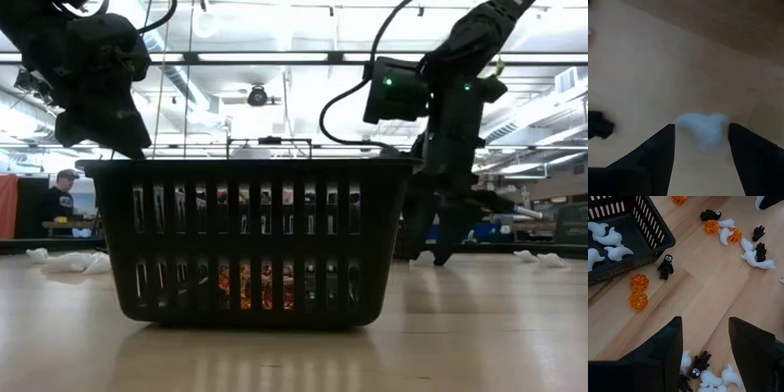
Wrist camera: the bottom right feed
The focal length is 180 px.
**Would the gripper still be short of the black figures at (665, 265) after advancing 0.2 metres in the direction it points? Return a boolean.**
False

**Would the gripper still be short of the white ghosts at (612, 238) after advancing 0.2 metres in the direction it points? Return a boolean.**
False

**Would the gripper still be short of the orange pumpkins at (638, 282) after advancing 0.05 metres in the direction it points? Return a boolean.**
True

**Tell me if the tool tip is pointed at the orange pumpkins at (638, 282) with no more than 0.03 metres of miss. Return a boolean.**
False

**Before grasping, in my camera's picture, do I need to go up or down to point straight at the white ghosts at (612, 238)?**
Up in the wrist-cam view.

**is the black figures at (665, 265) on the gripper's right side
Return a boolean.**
False

